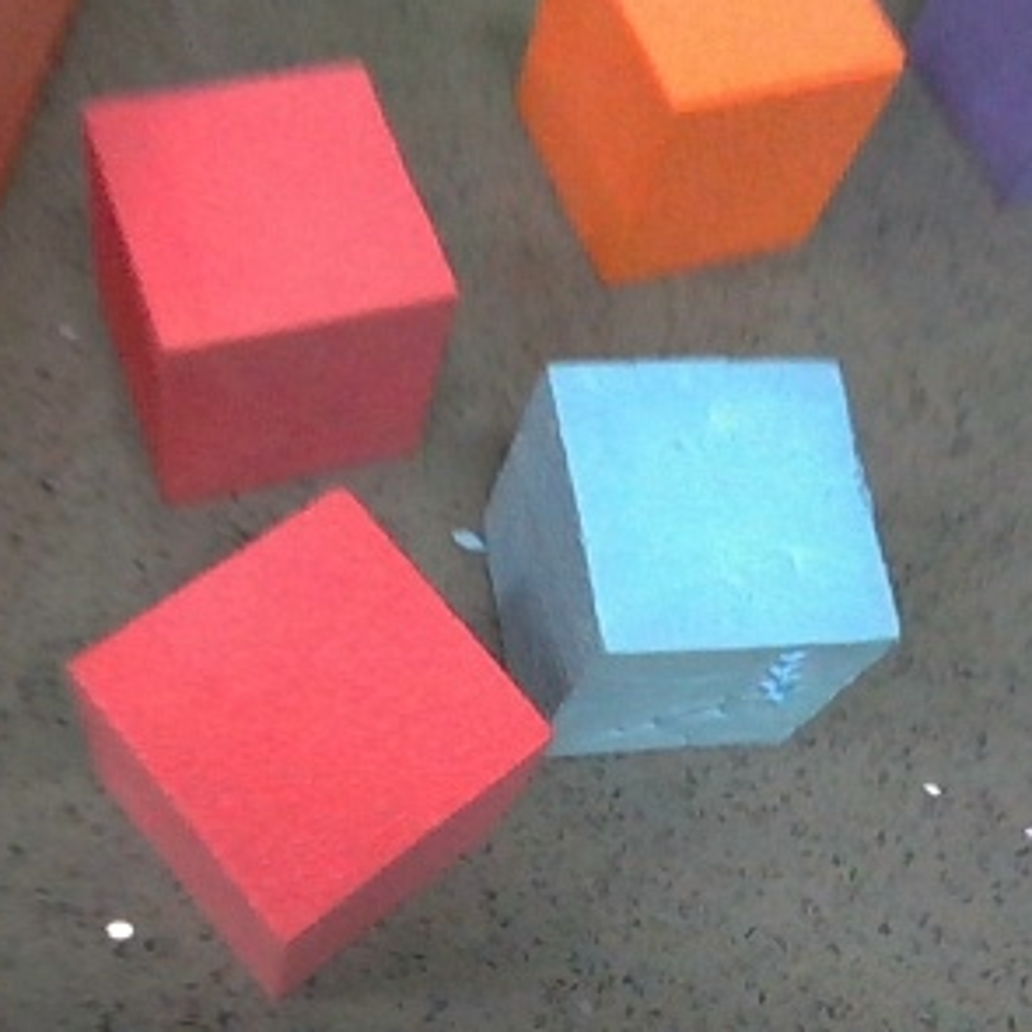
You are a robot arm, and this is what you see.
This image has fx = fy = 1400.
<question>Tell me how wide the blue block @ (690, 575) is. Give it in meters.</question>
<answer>0.079</answer>
